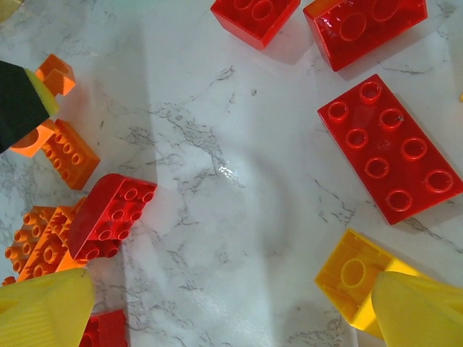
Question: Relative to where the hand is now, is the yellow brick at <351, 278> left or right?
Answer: Right

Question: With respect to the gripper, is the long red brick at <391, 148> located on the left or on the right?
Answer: Right

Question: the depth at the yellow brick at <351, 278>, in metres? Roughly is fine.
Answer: Approximately 0.12 m

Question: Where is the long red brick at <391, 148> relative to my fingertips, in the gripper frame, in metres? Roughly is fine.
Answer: Right by 0.07 m / up by 0.03 m / forward by 0.05 m

